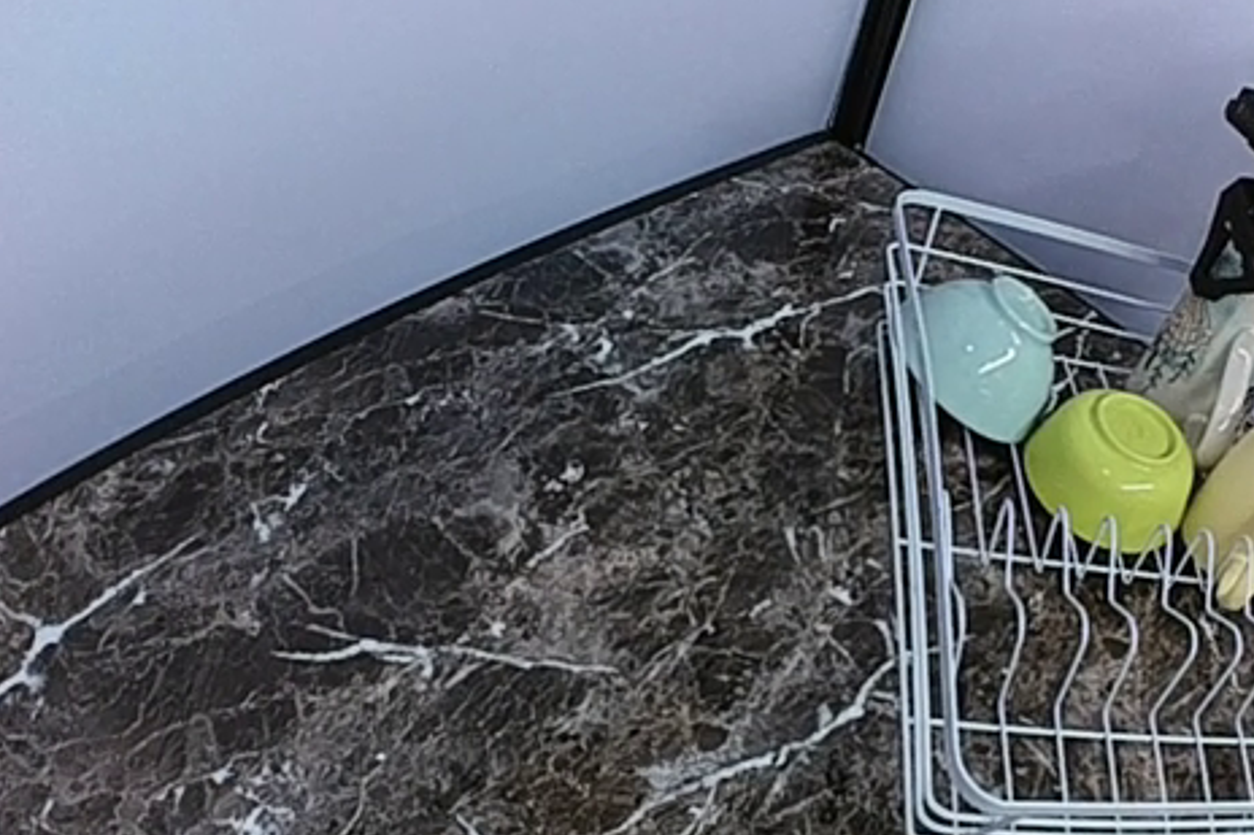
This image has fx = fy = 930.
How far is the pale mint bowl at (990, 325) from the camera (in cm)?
56.8
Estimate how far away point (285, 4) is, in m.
0.405
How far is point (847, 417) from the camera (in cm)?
59.2
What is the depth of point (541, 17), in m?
0.546
